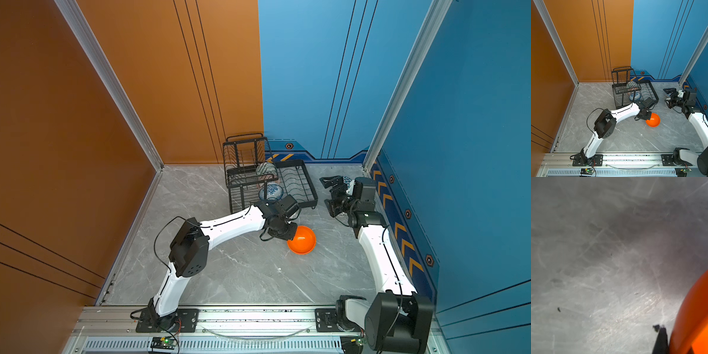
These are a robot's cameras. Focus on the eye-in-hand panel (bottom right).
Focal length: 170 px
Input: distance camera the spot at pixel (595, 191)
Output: About 0.144 m
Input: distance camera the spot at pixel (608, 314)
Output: About 0.173 m
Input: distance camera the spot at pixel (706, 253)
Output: About 0.157 m
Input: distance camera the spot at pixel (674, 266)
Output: About 0.160 m
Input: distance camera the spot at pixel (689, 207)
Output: About 0.145 m
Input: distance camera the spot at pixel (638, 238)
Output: About 0.154 m
